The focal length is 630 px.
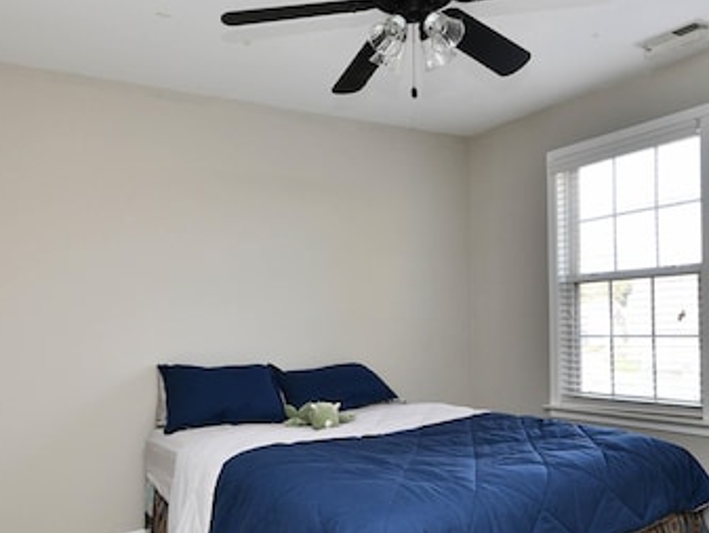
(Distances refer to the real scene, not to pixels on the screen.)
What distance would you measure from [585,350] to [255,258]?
7.22 ft

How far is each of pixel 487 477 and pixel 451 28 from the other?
1508 millimetres

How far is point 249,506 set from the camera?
2.20 m

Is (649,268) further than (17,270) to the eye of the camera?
Yes

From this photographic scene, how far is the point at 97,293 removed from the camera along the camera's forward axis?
3379 mm

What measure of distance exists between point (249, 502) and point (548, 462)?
1.09 metres

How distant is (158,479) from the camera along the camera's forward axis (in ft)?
10.4

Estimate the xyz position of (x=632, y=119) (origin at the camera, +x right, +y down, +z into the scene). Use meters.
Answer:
(1.64, -0.85, 3.90)

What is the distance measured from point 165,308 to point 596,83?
2856 millimetres

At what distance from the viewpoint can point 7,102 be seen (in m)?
3.26

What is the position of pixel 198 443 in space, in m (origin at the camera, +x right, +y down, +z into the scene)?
(-0.72, 0.82, 2.82)

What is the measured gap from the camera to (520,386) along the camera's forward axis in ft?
14.6

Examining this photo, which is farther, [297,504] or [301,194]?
[301,194]

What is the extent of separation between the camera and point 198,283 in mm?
3699

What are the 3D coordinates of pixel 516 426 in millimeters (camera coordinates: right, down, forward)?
(757, 758, 2931)

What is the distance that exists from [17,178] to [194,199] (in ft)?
3.04

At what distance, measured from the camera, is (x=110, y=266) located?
11.3ft

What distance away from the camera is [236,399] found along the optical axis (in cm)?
334

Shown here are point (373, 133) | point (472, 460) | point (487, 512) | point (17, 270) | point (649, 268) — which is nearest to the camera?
point (487, 512)

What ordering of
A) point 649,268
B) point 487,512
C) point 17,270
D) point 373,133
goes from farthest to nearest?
point 373,133, point 649,268, point 17,270, point 487,512

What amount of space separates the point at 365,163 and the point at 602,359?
6.65ft

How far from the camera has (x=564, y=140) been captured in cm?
427
